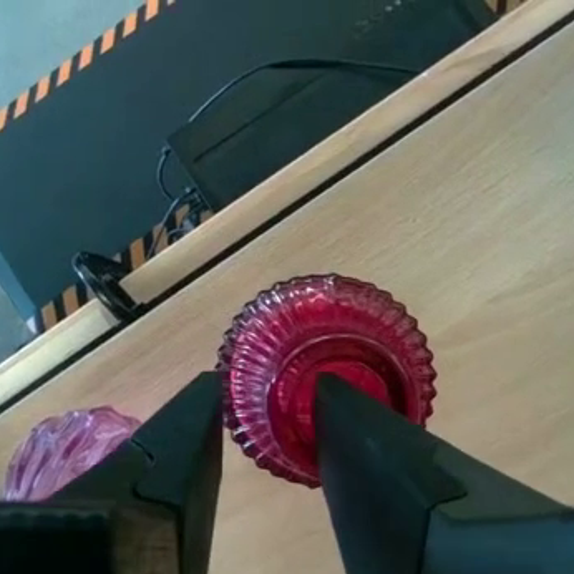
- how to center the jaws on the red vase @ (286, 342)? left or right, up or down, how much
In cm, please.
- Roughly 0.2 cm right and 1.0 cm up.
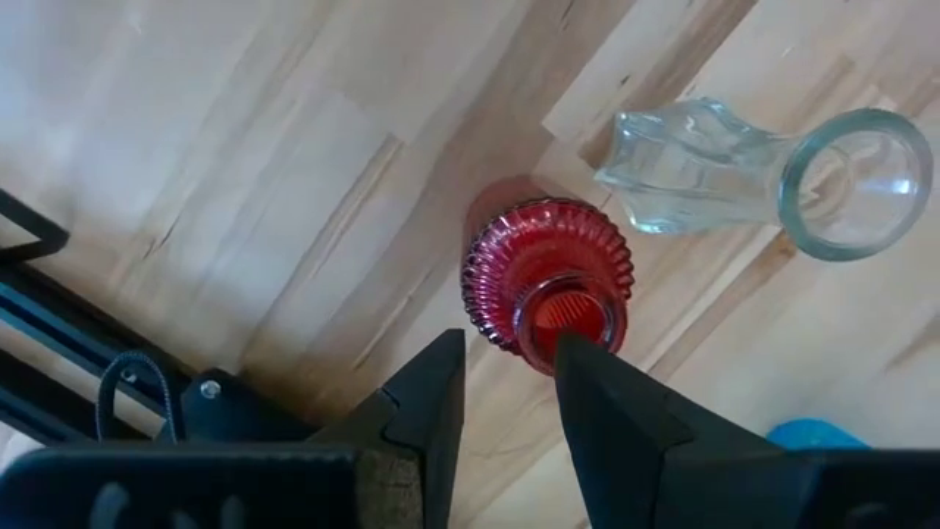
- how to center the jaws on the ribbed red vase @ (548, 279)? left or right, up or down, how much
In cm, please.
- Roughly 1.0 cm right and 1.0 cm up.
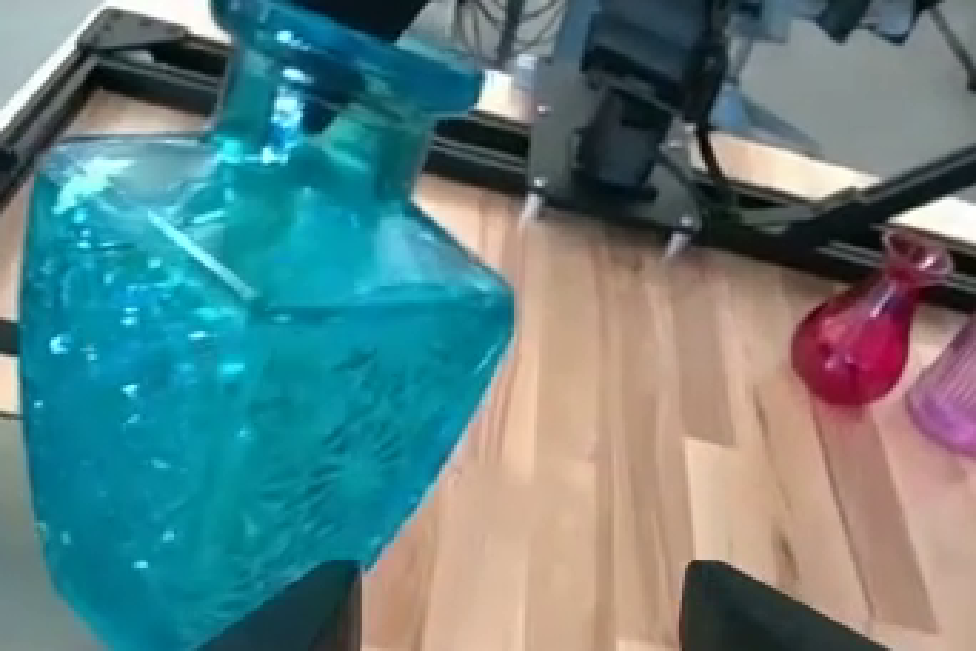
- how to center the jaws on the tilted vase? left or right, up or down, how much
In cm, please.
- Roughly 4.0 cm left and 1.6 cm up.
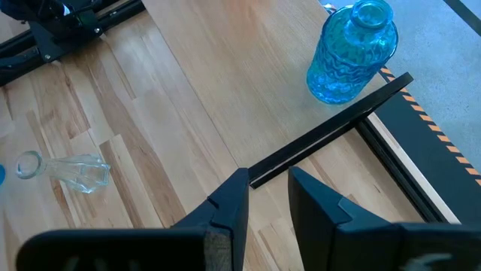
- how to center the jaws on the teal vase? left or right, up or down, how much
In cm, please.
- Roughly 7.6 cm right and 5.0 cm up.
